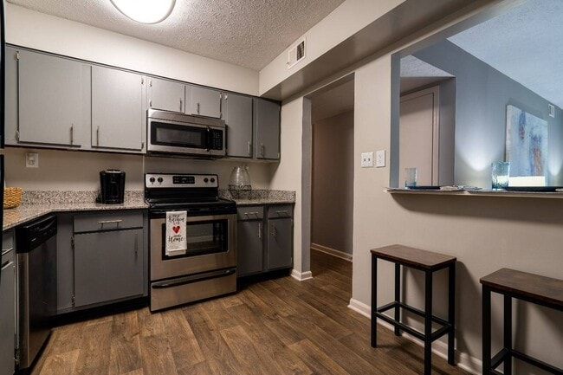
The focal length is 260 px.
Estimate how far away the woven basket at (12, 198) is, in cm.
198.4
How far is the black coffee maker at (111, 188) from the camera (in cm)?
235.4
